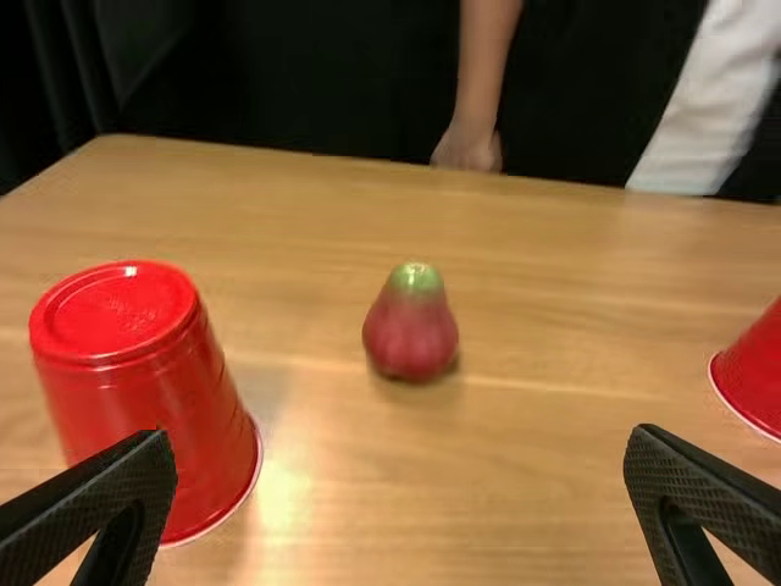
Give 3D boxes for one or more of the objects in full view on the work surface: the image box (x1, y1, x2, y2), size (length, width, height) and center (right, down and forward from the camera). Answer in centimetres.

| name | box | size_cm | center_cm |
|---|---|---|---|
| red rose apple | [362, 262, 459, 382] | [6.0, 3.0, 7.9] | [1.3, 2.6, 30.1] |

